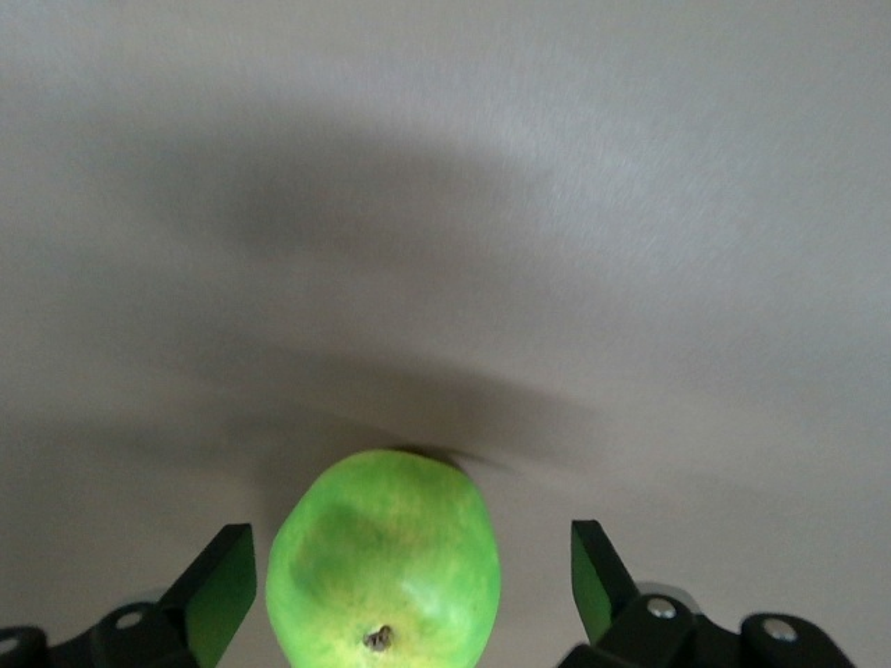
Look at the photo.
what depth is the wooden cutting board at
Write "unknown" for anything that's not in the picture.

unknown

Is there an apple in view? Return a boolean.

True

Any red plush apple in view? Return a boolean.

False

